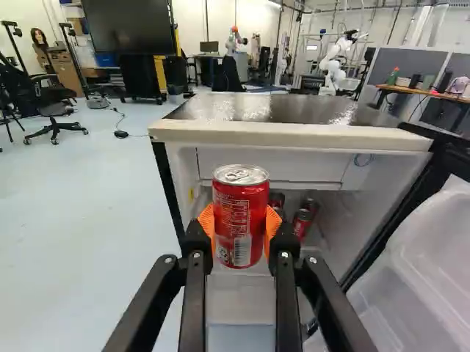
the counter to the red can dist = 3.09 m.
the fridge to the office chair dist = 2.93 m.
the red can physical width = 0.05 m.
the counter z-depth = 2.03 m.
